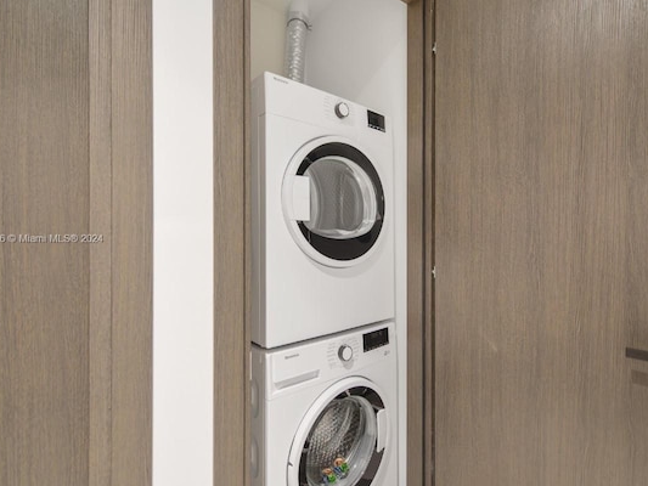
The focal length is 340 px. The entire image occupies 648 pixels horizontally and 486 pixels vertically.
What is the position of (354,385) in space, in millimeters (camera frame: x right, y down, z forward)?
(109, 500, 1209)

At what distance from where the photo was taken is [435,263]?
51.1 inches

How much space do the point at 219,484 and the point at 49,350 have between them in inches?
19.6

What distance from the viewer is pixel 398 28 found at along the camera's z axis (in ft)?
4.46

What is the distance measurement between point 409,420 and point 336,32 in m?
1.75

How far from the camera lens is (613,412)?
0.88 meters

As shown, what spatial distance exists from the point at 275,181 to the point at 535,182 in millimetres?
786

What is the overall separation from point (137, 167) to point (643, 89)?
1.21 m

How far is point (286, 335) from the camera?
1.07 metres

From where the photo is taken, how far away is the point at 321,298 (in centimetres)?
116

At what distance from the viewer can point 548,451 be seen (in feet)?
3.28

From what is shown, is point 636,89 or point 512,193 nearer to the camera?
point 636,89

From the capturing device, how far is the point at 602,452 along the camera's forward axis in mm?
901

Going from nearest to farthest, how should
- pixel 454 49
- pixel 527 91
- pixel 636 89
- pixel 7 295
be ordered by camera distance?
pixel 7 295 < pixel 636 89 < pixel 527 91 < pixel 454 49

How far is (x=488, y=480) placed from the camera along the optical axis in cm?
114

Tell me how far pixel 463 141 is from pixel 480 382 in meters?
0.83

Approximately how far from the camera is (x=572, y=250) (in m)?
0.94

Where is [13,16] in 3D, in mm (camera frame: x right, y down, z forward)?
(-559, -411, 651)

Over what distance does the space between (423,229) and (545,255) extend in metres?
0.43

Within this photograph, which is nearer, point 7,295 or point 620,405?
point 7,295

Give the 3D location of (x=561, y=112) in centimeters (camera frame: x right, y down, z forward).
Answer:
(68, -38, 95)

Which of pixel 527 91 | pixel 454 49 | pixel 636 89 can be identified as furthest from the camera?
pixel 454 49
